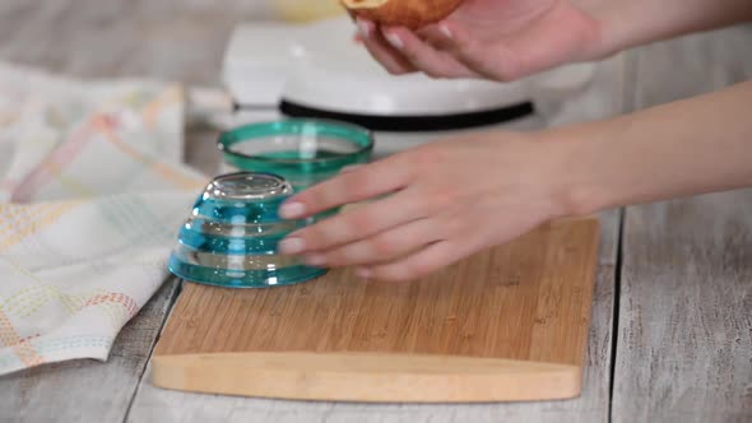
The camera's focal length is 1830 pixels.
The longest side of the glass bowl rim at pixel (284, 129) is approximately 4.2 inches.
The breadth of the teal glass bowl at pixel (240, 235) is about 3.4 inches.
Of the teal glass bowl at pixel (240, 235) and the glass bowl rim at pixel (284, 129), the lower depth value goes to the teal glass bowl.
